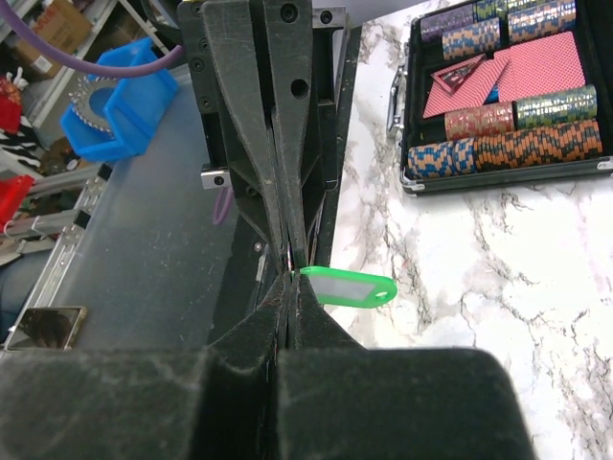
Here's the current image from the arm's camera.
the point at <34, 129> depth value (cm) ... 173.0
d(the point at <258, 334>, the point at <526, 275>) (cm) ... 33.8
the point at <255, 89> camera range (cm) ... 16.4
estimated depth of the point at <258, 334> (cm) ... 8.8
